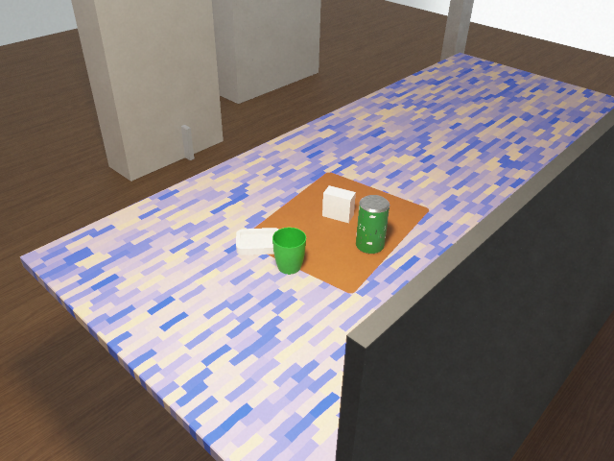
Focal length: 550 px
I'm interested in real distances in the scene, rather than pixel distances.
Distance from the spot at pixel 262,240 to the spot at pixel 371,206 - 26.6 centimetres
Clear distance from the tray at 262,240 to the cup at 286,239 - 2.3 centimetres
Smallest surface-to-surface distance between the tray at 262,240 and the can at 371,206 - 17.1 centimetres
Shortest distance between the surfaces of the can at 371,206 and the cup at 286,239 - 13.0 centimetres
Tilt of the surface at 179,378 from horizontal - 0°
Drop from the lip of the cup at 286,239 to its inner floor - 7.7 centimetres
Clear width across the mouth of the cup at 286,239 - 6.8 centimetres
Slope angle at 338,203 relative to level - 89°
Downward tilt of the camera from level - 37°
